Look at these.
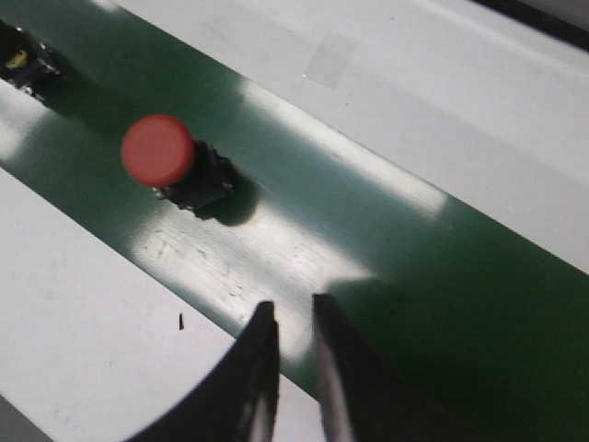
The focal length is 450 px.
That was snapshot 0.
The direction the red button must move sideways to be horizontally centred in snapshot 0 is right.
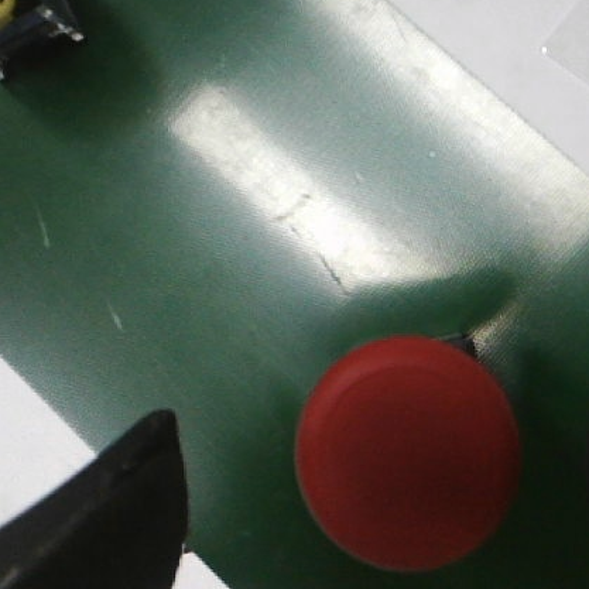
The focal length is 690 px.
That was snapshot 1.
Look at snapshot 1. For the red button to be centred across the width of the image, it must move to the left.
